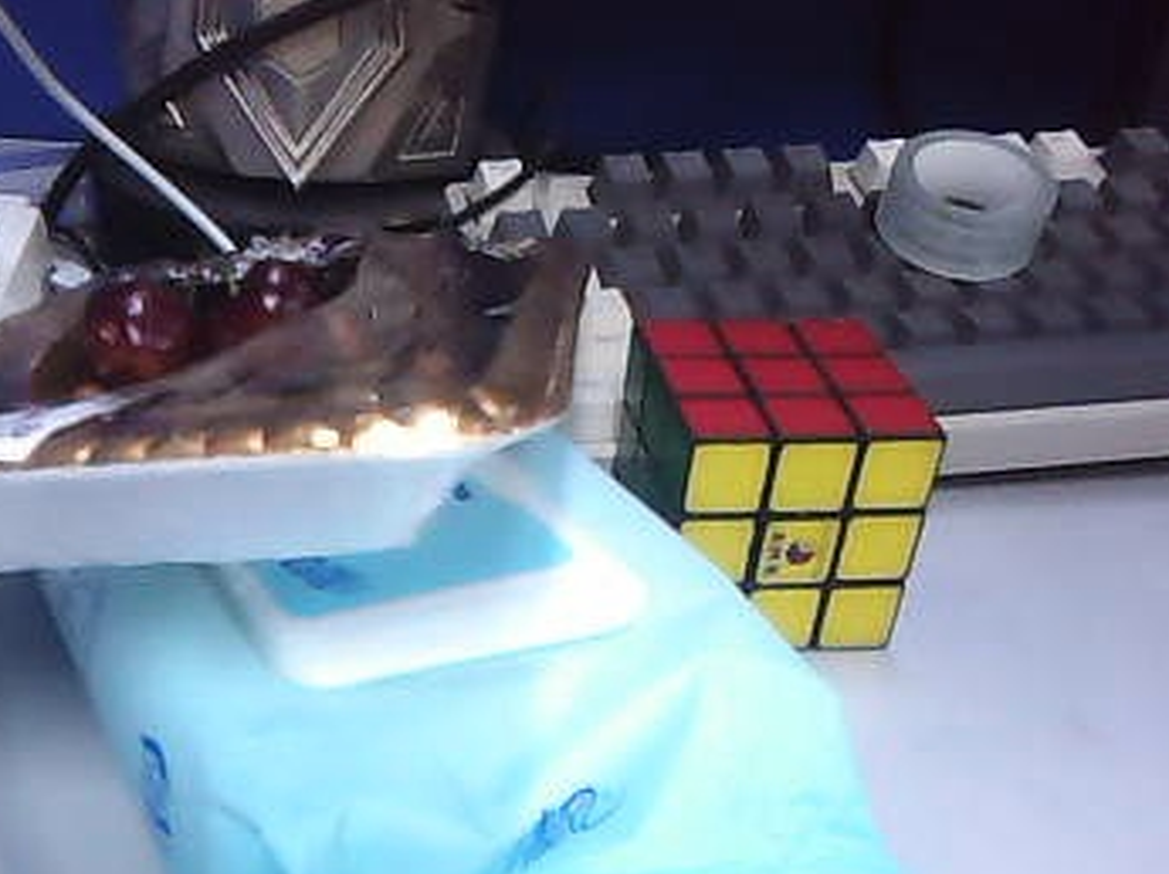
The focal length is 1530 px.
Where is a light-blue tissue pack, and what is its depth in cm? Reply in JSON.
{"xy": [377, 838], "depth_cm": 24.4}
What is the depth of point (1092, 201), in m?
0.439
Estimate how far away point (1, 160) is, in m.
0.563
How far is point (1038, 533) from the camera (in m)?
0.390
